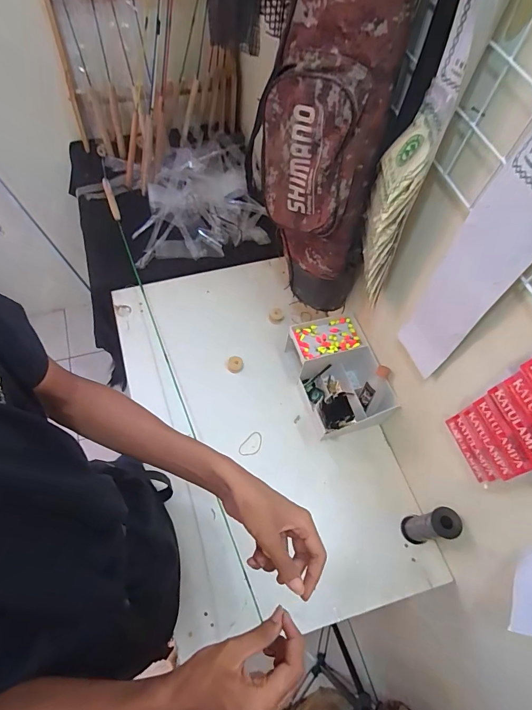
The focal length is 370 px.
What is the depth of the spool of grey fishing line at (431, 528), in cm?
63.9
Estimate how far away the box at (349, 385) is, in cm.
77.4
